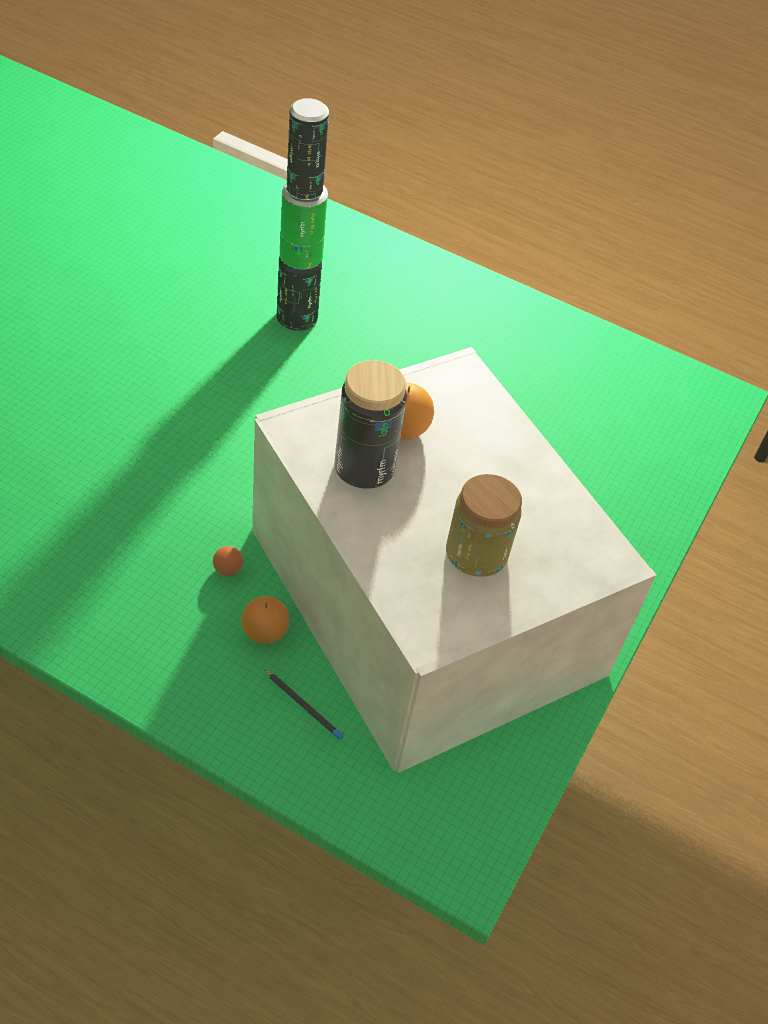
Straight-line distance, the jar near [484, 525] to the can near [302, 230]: 0.67 metres.
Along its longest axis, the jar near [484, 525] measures 0.12 metres.
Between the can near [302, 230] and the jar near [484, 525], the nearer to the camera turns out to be the jar.
